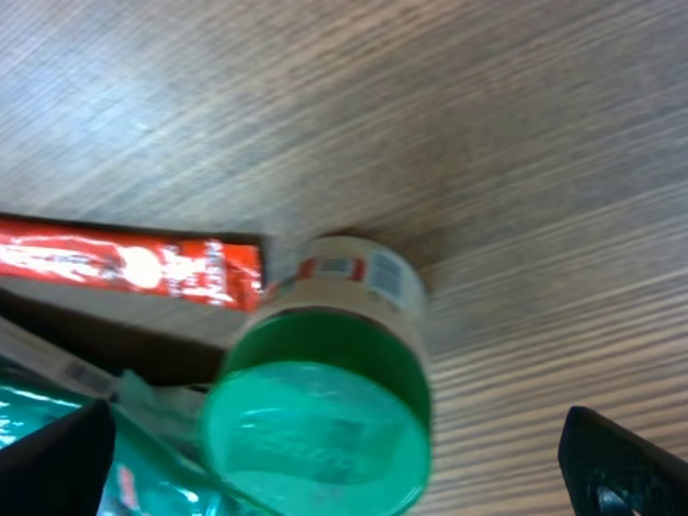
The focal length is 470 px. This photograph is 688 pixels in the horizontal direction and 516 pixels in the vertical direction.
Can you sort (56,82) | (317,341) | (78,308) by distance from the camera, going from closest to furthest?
(317,341) → (56,82) → (78,308)

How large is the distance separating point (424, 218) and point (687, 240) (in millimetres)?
96

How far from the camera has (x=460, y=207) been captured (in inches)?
6.99

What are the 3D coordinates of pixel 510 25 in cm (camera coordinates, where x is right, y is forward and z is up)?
(5.4, 15.1, 7.6)

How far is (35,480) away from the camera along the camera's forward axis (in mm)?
70

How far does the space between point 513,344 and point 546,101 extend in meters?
0.099

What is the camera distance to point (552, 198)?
17.2 centimetres

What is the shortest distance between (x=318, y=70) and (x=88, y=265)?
0.130 metres

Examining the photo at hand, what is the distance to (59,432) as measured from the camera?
0.077 meters

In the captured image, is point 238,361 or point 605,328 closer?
point 238,361

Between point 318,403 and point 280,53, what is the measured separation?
0.393ft

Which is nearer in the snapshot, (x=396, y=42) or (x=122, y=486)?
(x=396, y=42)

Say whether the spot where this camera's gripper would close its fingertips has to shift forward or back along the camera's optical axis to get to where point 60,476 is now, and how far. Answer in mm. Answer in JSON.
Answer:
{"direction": "back", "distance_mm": 18}

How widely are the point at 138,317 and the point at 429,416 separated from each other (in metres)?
0.156

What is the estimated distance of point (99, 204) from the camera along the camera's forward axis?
200 mm

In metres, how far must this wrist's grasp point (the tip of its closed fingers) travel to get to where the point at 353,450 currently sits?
0.035

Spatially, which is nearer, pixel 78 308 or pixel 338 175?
pixel 338 175

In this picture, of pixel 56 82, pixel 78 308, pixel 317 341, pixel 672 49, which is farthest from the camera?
pixel 78 308

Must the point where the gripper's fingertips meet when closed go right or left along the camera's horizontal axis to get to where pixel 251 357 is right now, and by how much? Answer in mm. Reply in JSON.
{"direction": "left", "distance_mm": 23}

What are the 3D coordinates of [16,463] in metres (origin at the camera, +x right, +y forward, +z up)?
(-0.048, 0.067, -0.030)

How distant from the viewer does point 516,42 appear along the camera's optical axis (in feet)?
0.500

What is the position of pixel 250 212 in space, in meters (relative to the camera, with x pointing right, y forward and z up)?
(-0.039, 0.191, 0.019)

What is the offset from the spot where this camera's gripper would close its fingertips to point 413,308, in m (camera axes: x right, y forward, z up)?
(0.025, 0.065, 0.017)

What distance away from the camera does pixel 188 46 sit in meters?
0.168

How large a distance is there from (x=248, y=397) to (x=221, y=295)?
0.082 m

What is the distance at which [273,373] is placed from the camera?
12.0 cm

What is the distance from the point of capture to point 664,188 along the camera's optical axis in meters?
0.165
